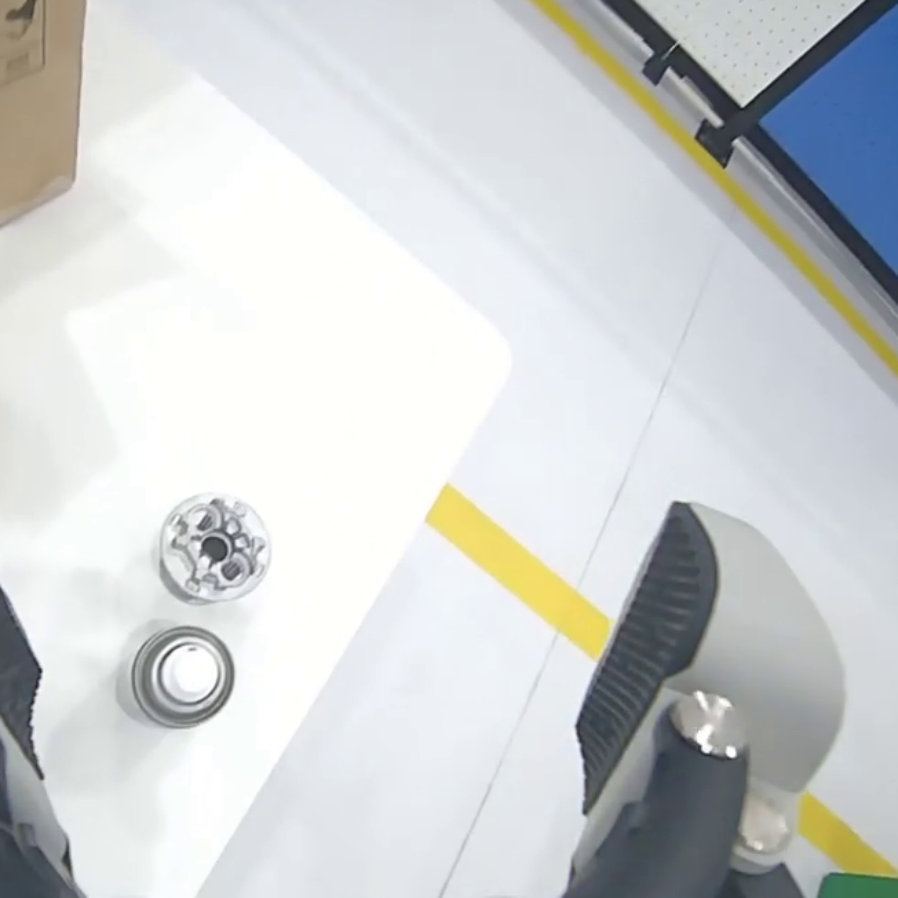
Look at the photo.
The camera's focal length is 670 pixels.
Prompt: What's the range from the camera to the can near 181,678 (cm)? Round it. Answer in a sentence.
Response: Looking through the camera, the can near 181,678 is about 28 centimetres away.

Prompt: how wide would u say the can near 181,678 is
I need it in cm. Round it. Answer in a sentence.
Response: The can near 181,678 has a width of 4 centimetres.

